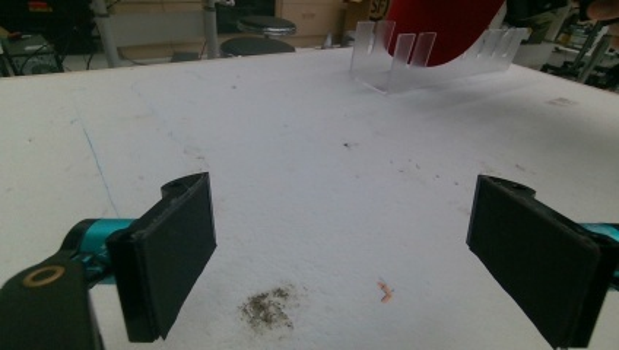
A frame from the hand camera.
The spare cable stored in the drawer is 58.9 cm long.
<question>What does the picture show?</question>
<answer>A gripper's two open black jaws are over a white surface with dark specks and a small orange bit, with a red object in a clear slotted rack and a stool behind.</answer>
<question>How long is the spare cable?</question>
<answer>The spare cable is 58.9 cm long.</answer>
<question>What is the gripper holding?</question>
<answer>The gripper isn't holding anything.</answer>
<question>Which sits further from the lens, the point @ (441, 29) or the tiny orange fleck @ (383, 289)?</question>
<answer>The point @ (441, 29).</answer>
<question>Is the camera closer to the surface at (254, 203) than to the surface at (591, 96)? Write 1 for yes and 0 for no.</question>
<answer>1</answer>
<question>which one closer to camera, the surface at (133, 82) or the surface at (225, 299)?</question>
<answer>The surface at (225, 299) is nearer the lens.</answer>
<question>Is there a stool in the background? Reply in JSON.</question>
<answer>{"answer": "yes"}</answer>
